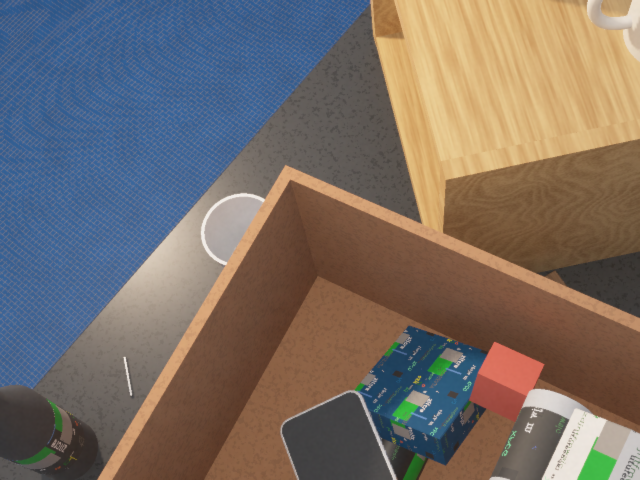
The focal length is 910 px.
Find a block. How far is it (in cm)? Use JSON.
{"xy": [505, 381], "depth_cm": 71.6}
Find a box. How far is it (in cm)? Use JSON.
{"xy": [424, 393], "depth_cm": 76.4}
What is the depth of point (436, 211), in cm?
93.5
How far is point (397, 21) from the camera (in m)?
1.008
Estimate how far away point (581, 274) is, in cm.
91.0
